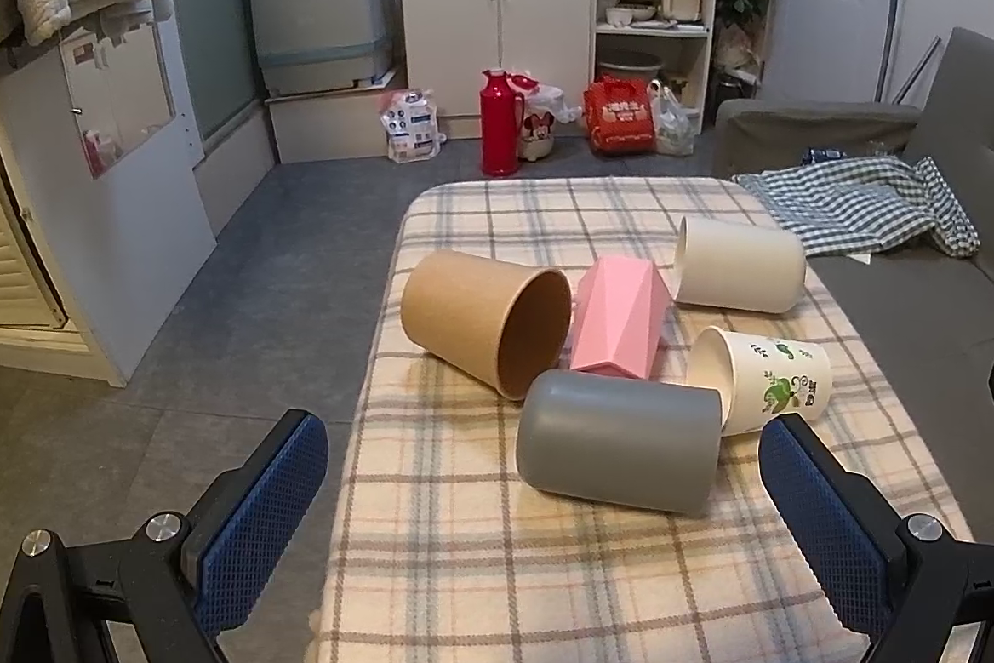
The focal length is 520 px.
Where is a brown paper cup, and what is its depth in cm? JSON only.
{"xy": [497, 320], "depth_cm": 30.5}
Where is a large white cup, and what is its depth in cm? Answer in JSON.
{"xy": [762, 377], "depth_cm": 28.1}
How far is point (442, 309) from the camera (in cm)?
33.1
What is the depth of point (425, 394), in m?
0.345
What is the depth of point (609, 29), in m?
1.849
